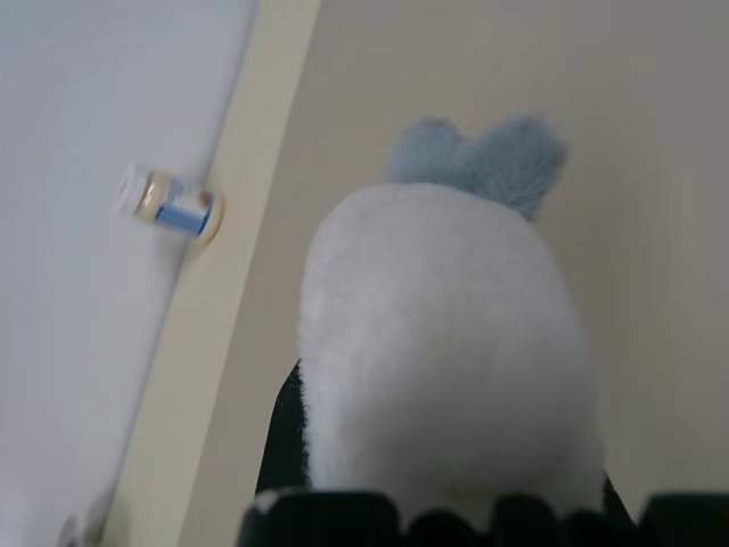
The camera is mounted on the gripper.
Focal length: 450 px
depth margin the spot at <138, 446> over the spot at <412, 311> (inches): 18
measured depth of the spot at <539, 468> (inches): 3
farther one between the spot at <161, 309> and the spot at <478, 319>: spot at <161, 309>
dist the spot at <412, 311> to the spot at <161, 253> (inches): 22
depth to the spot at <161, 253> (inches): 22
dist the spot at <161, 309> to the spot at <478, 319> (inches): 22
estimated depth of the spot at <455, 375> (inches): 3
